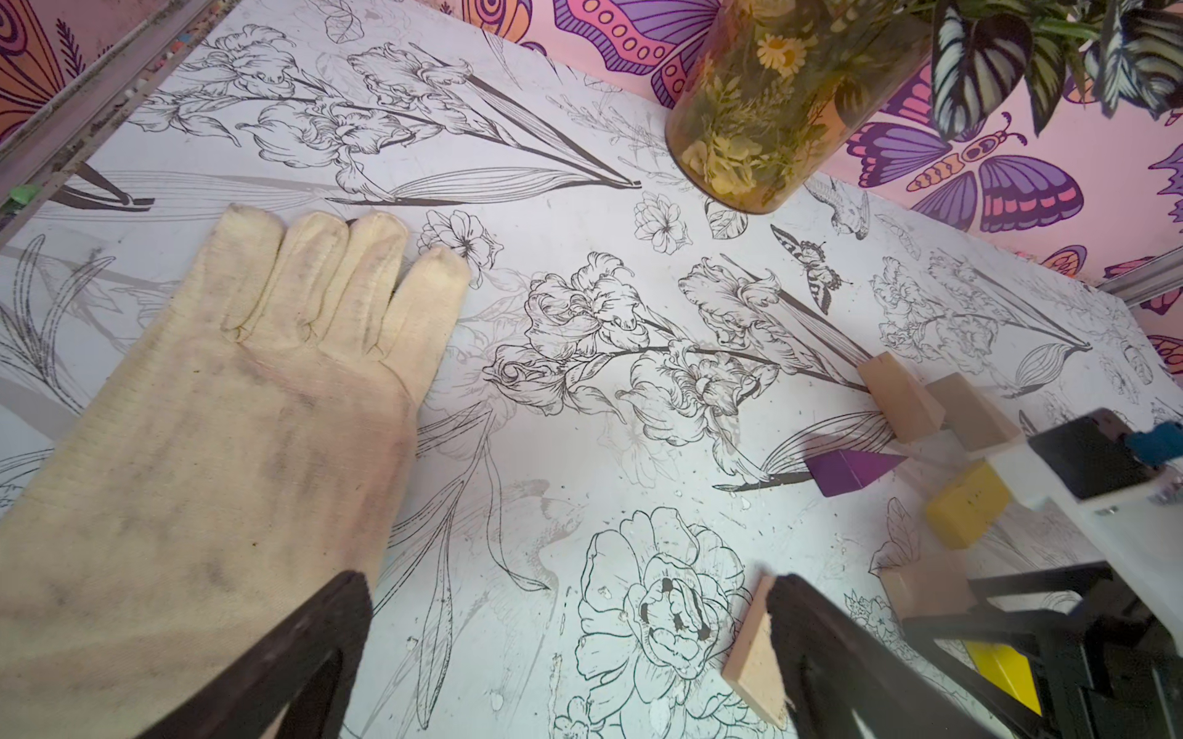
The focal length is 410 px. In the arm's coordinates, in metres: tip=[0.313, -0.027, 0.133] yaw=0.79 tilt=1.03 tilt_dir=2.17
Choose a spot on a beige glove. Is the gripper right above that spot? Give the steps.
Beige glove: pixel (212, 415)
Where the gripper would land: (491, 610)
Error right in the picture: about -0.135 m
Error up in the picture: about 0.071 m
Picture right, in the arm's axes = (cos(yaw), sin(yaw)) = (cos(0.79), sin(0.79)) = (0.704, 0.710)
Picture up, in the arm's axes = (-sin(yaw), cos(yaw)) = (-0.710, 0.704)
Move = error right * picture right + error up * picture up = -0.135 * (0.704, 0.710) + 0.071 * (-0.710, 0.704) = (-0.145, -0.046) m
Goal = tip + move = (0.313, -0.027) + (-0.145, -0.046) = (0.168, -0.073) m
Length of the move = sqrt((-0.145)^2 + (-0.046)^2) = 0.152 m
Lined up (within 0.02 m)? 0.152 >= 0.02, so no
